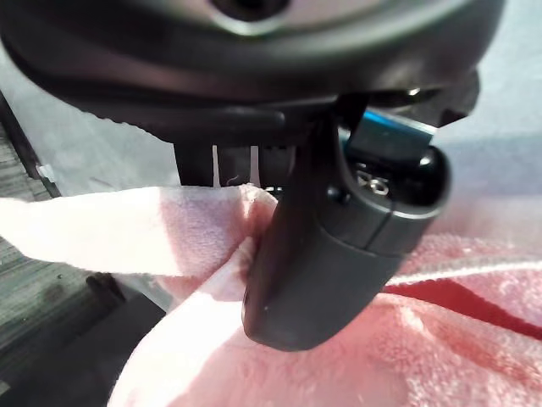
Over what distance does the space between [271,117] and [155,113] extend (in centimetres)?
2.4

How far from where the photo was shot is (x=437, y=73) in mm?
43

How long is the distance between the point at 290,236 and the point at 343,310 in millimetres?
26

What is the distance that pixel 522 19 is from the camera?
0.075 m

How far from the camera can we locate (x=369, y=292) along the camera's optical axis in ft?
0.199

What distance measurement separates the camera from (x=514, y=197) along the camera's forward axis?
9.5 cm

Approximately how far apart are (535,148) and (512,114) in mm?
14

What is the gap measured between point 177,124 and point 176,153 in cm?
4.4

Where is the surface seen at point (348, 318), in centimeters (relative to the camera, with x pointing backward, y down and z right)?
(-7.1, 3.0, 2.1)

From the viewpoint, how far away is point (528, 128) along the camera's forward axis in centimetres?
8.6

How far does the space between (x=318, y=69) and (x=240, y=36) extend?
1.4 centimetres

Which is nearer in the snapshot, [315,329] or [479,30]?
[479,30]

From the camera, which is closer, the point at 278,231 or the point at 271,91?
the point at 271,91

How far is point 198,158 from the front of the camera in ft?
0.324

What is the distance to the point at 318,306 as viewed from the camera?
0.223 ft

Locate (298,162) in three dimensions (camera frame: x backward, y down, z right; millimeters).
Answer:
(-66, -13, 7)

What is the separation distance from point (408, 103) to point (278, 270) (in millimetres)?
48

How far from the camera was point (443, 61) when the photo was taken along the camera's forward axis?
0.042 meters

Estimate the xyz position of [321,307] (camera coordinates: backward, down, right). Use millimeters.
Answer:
(-68, 26, 13)

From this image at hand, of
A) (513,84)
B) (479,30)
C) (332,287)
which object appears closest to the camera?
(479,30)

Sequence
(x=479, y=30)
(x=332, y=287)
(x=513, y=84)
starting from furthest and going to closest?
1. (x=513, y=84)
2. (x=332, y=287)
3. (x=479, y=30)

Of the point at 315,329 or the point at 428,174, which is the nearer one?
the point at 428,174

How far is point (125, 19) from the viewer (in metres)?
0.037
